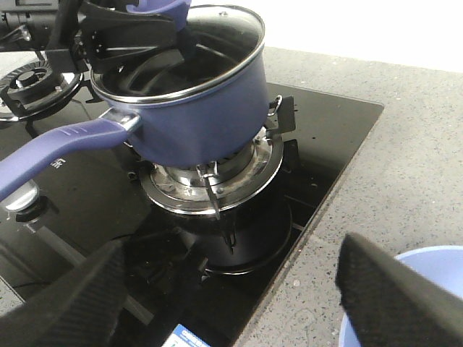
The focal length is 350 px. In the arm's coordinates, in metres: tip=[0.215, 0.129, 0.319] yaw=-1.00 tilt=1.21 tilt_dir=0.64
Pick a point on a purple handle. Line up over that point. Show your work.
Purple handle: at (97, 134)
Spot straight below the gripper: below the picture
Offset right in the picture ~ -0.112 m
Offset up in the picture ~ 0.154 m
Picture right, in the arm's axes = (cos(yaw), sin(yaw)) = (cos(-1.00), sin(-1.00)) = (0.540, -0.841)
Picture up, in the arm's axes = (-sin(yaw), cos(yaw)) = (0.841, 0.540)
Move = offset right * picture right + offset up * picture up = -0.112 * (0.540, -0.841) + 0.154 * (0.841, 0.540) = (0.069, 0.177) m
New position = tip + move = (0.215, 0.129) + (0.069, 0.177) = (0.284, 0.306) m
Length of the move = sqrt(0.069**2 + 0.177**2) = 0.190 m
Already lined up (within 0.02 m)? 0.190 >= 0.02, so no
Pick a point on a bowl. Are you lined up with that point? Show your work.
Bowl: at (438, 263)
Spot straight below the gripper: below the picture
Offset right in the picture ~ 0.116 m
Offset up in the picture ~ 0.071 m
Picture right, in the arm's axes = (cos(yaw), sin(yaw)) = (cos(-1.00), sin(-1.00)) = (0.540, -0.841)
Picture up, in the arm's axes = (-sin(yaw), cos(yaw)) = (0.841, 0.540)
Move = offset right * picture right + offset up * picture up = 0.116 * (0.540, -0.841) + 0.071 * (0.841, 0.540) = (0.122, -0.059) m
New position = tip + move = (0.215, 0.129) + (0.122, -0.059) = (0.337, 0.070) m
Length of the move = sqrt(0.122**2 + (-0.059)**2) = 0.136 m
Lined up (within 0.02 m)? 0.136 >= 0.02, so no
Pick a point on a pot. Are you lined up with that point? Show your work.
Pot: at (190, 110)
Spot straight below the gripper: below the picture
Offset right in the picture ~ -0.043 m
Offset up in the picture ~ 0.177 m
Picture right, in the arm's axes = (cos(yaw), sin(yaw)) = (cos(-1.00), sin(-1.00)) = (0.540, -0.841)
Picture up, in the arm's axes = (-sin(yaw), cos(yaw)) = (0.841, 0.540)
Move = offset right * picture right + offset up * picture up = -0.043 * (0.540, -0.841) + 0.177 * (0.841, 0.540) = (0.126, 0.132) m
New position = tip + move = (0.215, 0.129) + (0.126, 0.132) = (0.341, 0.261) m
Length of the move = sqrt(0.126**2 + 0.132**2) = 0.182 m
Lined up (within 0.02 m)? 0.182 >= 0.02, so no
